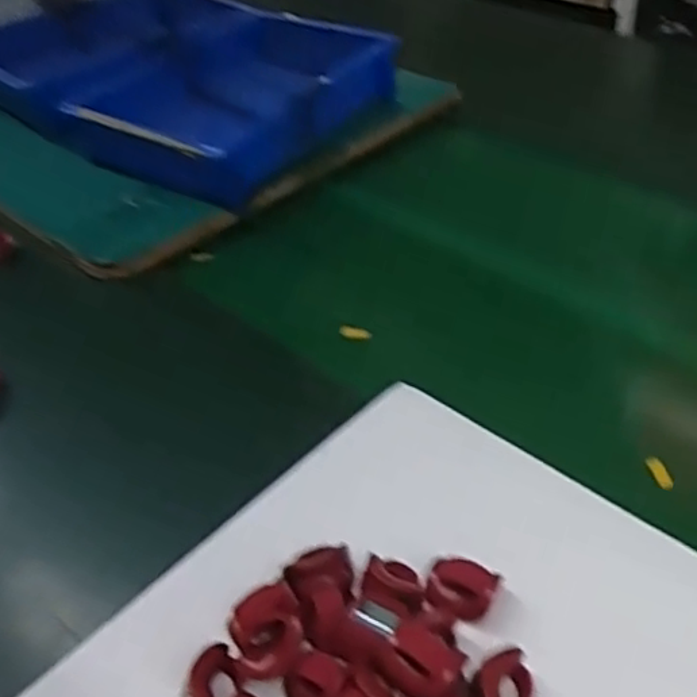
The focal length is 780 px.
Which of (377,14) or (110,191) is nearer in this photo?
(110,191)

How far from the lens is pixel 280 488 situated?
0.506 m

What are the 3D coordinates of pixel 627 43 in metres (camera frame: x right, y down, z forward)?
(0.467, -0.509, 1.272)

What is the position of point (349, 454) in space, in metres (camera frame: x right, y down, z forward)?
(0.001, 0.072, 0.531)

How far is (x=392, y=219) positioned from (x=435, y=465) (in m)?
0.316

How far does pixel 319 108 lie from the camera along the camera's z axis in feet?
2.558

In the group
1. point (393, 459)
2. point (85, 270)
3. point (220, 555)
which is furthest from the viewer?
point (85, 270)

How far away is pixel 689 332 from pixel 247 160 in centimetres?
97.9

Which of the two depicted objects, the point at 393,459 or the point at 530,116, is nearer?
the point at 393,459

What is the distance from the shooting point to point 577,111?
4.362 ft

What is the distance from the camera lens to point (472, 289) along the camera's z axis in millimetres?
802

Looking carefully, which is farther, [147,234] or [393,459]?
[147,234]

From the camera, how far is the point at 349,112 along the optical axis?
2.608ft

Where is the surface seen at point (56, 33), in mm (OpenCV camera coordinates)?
(-342, -372, 956)

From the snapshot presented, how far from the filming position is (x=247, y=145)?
2.521 ft

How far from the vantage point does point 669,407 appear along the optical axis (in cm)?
143.1

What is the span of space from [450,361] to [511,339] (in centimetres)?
7.4

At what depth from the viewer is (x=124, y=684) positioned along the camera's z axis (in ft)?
1.468

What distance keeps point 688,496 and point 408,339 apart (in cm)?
95.8

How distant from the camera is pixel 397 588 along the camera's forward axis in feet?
1.405

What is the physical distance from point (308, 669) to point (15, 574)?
405mm

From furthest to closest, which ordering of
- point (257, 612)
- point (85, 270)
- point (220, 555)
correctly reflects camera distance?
point (85, 270), point (220, 555), point (257, 612)

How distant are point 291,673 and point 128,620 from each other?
0.114 meters
